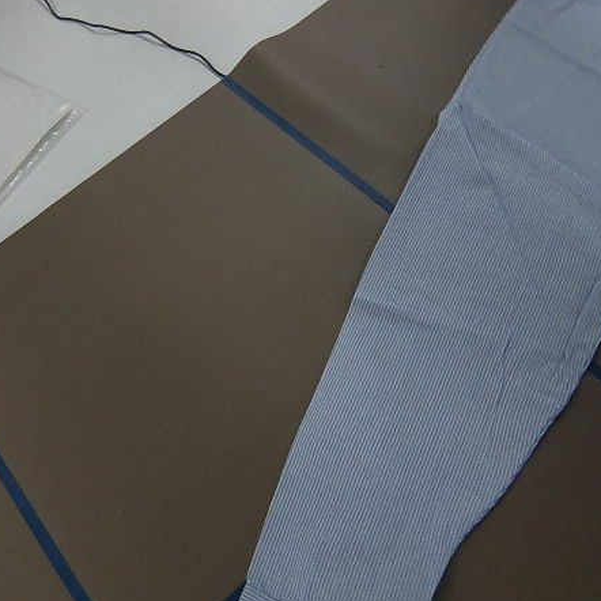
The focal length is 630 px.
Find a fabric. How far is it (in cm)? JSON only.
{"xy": [536, 211], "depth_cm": 54.7}
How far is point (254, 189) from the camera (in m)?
0.607
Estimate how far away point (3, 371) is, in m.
0.559
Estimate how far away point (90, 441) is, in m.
0.517
